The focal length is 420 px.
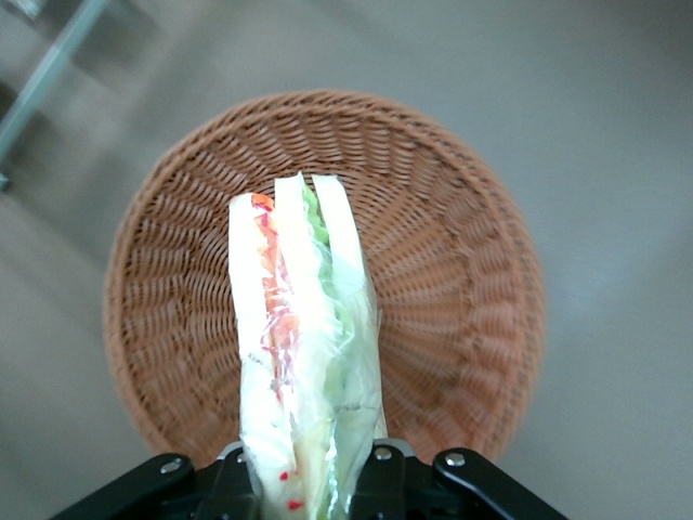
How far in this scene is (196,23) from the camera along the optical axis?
33.9 cm

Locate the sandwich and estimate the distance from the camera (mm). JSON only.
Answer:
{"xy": [301, 358], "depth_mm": 113}

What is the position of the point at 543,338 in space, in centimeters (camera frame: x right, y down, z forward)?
(12.0, 4.5, 25.9)

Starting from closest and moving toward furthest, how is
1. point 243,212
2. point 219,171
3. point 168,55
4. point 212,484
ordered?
point 212,484 → point 243,212 → point 219,171 → point 168,55

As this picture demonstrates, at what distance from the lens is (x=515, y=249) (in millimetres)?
262

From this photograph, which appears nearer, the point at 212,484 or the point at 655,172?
the point at 212,484

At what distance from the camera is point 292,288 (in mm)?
125

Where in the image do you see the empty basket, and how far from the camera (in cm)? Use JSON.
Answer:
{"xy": [455, 282], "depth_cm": 30.8}

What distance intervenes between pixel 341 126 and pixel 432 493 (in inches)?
9.31

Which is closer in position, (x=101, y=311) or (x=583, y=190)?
(x=583, y=190)

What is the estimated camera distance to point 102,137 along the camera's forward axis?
0.348 meters

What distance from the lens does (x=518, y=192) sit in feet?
1.029

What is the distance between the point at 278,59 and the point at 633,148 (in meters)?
0.277

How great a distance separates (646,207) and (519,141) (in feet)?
0.341

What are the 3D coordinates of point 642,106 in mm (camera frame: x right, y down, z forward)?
(214, -117, 305)

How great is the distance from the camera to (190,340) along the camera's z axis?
331 mm

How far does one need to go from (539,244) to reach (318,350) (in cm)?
25.2

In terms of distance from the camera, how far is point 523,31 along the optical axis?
31.3 centimetres

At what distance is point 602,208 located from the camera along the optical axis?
1.011 ft
